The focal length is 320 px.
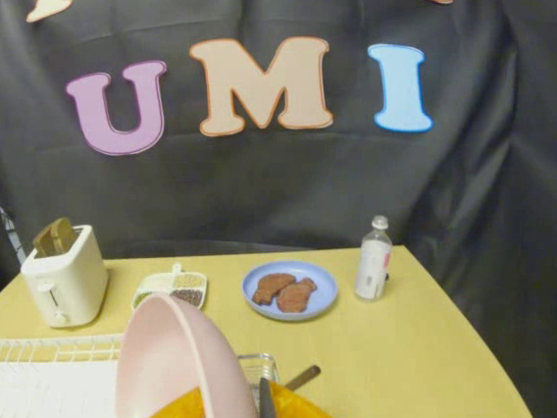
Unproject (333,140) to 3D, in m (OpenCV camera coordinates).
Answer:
(0.154, -0.220, 0.867)

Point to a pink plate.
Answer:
[184, 387]

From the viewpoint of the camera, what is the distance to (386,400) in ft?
1.225

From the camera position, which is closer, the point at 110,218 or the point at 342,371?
the point at 342,371

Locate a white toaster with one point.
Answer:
(65,284)

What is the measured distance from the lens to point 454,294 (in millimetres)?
949

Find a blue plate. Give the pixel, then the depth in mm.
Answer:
[291,269], 719 mm

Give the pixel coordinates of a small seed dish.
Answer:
[172,288]

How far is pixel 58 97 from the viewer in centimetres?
73.9

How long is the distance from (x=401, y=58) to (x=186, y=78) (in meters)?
0.590

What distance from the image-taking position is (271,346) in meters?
0.496

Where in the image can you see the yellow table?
(415, 367)

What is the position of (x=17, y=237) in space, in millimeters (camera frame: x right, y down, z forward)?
(-881, 68, 825)

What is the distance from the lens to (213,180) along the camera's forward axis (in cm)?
90.5

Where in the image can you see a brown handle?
[302,377]

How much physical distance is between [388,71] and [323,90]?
0.666ft

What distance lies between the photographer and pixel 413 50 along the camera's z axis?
29.55 inches

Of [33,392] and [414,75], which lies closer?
[33,392]

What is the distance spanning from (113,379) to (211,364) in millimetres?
443

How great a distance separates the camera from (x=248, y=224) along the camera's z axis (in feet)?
3.139

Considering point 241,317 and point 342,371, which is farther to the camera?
point 241,317

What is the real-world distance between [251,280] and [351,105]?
0.592 m

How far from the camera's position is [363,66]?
2.597ft
